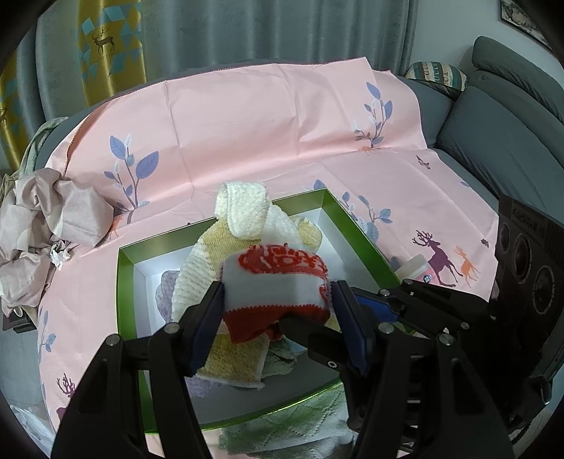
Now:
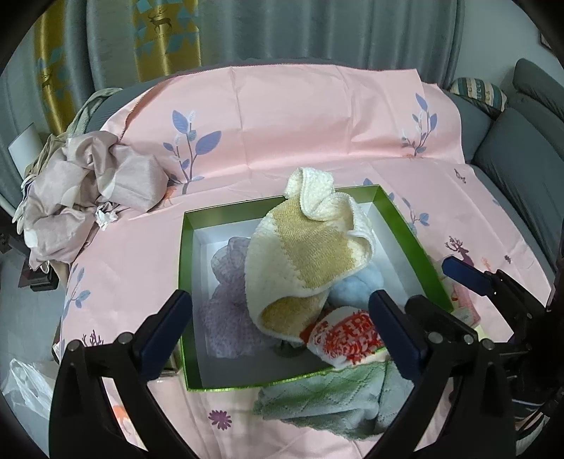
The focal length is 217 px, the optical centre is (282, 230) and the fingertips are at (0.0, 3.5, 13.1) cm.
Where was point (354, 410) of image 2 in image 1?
[324, 439]
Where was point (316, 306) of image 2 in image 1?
[253, 342]
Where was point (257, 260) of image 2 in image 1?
[183, 295]
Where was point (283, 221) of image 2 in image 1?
[214, 245]
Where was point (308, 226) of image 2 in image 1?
[241, 247]
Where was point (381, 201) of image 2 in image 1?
[330, 205]
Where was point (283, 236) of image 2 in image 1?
[214, 263]
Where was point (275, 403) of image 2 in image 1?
[237, 438]
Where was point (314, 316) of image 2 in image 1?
[254, 353]
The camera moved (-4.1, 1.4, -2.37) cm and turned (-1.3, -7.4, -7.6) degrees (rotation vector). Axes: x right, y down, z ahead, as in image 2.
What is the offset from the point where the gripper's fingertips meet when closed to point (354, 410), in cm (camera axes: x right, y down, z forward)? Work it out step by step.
Match in image 1: (324, 439)
Lens distortion: too large to triangulate
Estimated depth ≈ 14.7 cm
Right of the camera ≈ 6.9 cm
Down from the camera ≈ 17.3 cm
From the fingertips = (right, down, depth) − fingertips = (6.9, 17.3, 14.7) − (0.0, 3.5, 13.1) = (6.9, 13.8, 1.6) cm
Would the fingertips close on that exact spot? no
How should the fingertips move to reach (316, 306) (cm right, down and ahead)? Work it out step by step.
Match in image 1: (253, 342)
Lens distortion: too large to triangulate
Estimated depth ≈ 16.8 cm
Right of the camera ≈ 2.7 cm
Down from the camera ≈ 6.2 cm
From the fingertips = (right, down, depth) − fingertips = (2.7, 6.2, 16.8) − (0.0, 3.5, 13.1) = (2.7, 2.7, 3.7) cm
Would the fingertips close on that exact spot? no
